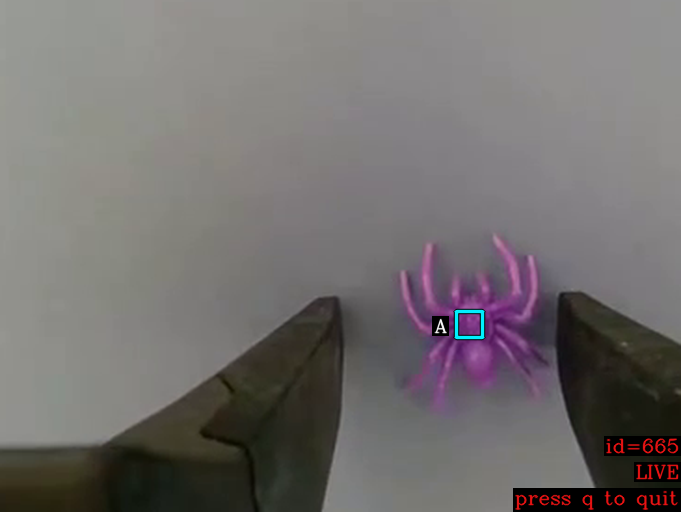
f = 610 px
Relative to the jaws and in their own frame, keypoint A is 0.3cm right, 0.3cm up and 0.1cm back.
